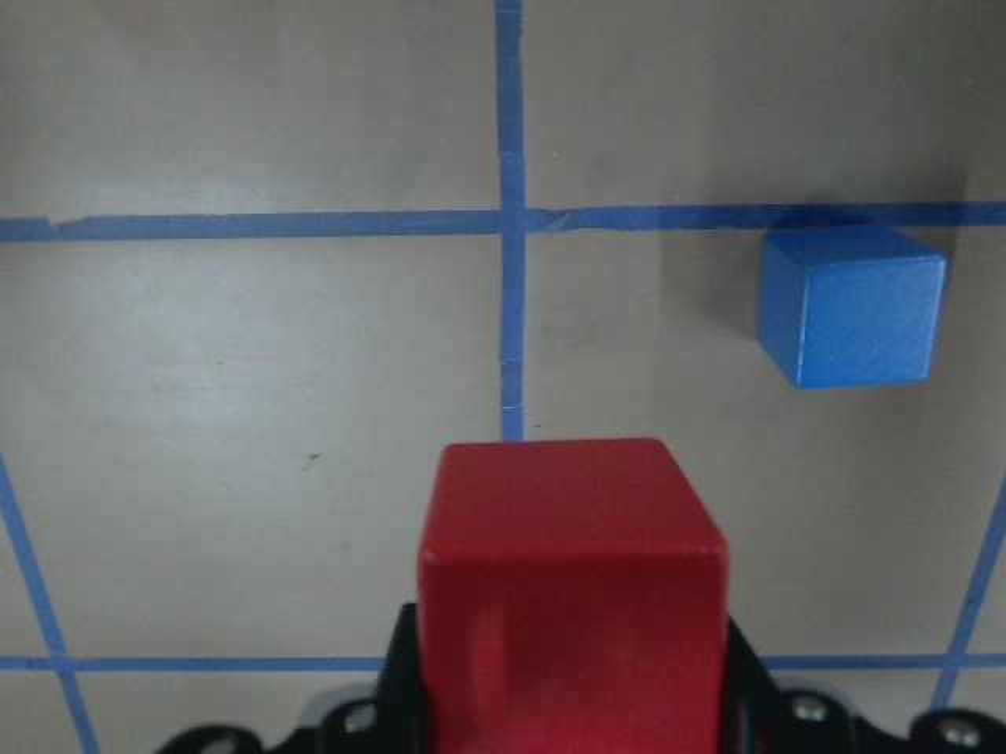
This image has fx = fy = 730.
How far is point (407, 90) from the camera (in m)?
0.28
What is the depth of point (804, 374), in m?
0.27
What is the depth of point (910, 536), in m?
0.36
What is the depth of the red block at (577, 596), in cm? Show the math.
Physical span: about 5.0 cm
Edge pixels: (420, 596), (725, 596)
Apparent span = 725 - 420 = 305 px
Depth = focal length * physical span / apparent span = 730 * 5.0 / 305 = 12.0 cm
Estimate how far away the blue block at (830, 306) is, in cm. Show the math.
Physical span: about 6.4 cm
Edge pixels: (760, 306), (939, 306)
Apparent span = 939 - 760 = 179 px
Depth = focal length * physical span / apparent span = 730 * 6.4 / 179 = 26.1 cm
